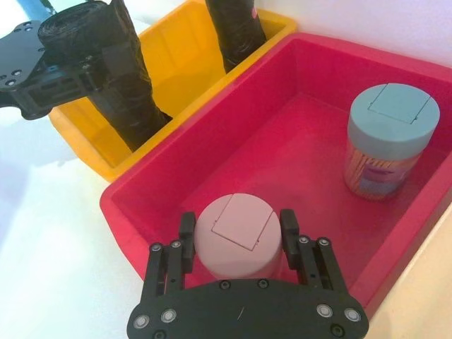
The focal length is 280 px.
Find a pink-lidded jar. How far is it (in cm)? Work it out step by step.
Location: (236, 241)
Opposite edges: (195, 235), (281, 235)
Apparent span = 281 - 195 = 86 px
Physical span ~ 4.8 cm
Distance = focal length * physical span / apparent span = 280 * 4.8 / 86 = 15.6 cm
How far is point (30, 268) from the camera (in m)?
0.283
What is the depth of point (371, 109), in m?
0.174
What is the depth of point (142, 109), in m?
0.232
